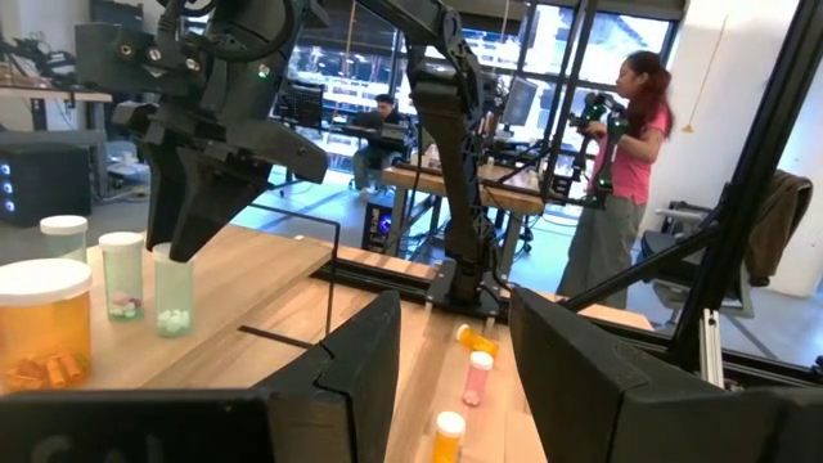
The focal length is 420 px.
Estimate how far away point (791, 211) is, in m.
2.022
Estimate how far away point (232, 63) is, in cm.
26.9
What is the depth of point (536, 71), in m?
3.718
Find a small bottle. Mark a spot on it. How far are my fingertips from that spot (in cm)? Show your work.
Where the fingertips would meet: pixel (454, 308), depth ~ 11.0 cm
Small bottle: pixel (121, 245), depth ~ 28.7 cm
Ahead = object depth - fingertip depth = 28.7 - 11.0 = 17.7 cm
Right of the fingertips ~ -21.5 cm
Down from the fingertips ~ -1.2 cm
Distance = sqrt(ahead**2 + right**2 + down**2) = sqrt(17.7**2 + (-21.5)**2 + (-1.2)**2) = 27.9 cm
